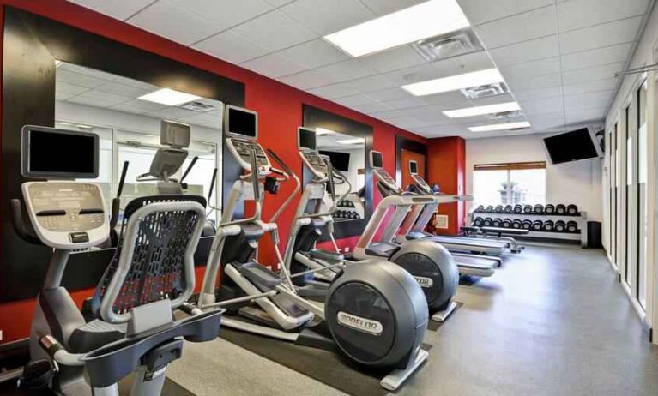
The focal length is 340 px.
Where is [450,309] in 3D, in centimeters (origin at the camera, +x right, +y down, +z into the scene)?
(134, 122, 373)

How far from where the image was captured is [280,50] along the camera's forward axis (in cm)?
393

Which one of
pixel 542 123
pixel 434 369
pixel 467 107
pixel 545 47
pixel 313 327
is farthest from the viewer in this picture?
pixel 542 123

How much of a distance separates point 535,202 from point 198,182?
9.24 metres

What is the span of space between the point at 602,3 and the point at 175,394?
14.8ft

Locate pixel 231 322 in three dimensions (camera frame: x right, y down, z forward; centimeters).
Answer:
(-93, 119, 325)

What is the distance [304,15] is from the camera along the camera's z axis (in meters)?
3.16

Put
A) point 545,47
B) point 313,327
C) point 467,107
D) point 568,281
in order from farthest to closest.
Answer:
point 467,107
point 568,281
point 545,47
point 313,327

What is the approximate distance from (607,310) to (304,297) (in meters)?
3.41

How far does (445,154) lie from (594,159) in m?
3.61

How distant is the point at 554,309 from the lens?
388cm

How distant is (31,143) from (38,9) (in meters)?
1.57

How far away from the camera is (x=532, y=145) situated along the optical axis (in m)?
9.49

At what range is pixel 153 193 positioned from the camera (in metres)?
3.71

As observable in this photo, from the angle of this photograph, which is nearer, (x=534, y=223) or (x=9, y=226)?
(x=9, y=226)

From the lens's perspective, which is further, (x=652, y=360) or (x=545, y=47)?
(x=545, y=47)

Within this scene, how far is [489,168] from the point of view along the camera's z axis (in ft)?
33.3

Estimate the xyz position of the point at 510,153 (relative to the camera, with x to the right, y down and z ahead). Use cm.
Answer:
(525, -128, 980)

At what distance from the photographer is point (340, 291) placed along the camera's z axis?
8.56ft

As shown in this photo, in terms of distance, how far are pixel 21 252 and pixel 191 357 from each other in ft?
5.23

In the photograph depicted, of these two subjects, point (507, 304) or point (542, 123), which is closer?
point (507, 304)

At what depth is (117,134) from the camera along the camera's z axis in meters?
3.52

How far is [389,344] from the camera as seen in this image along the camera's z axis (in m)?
2.32
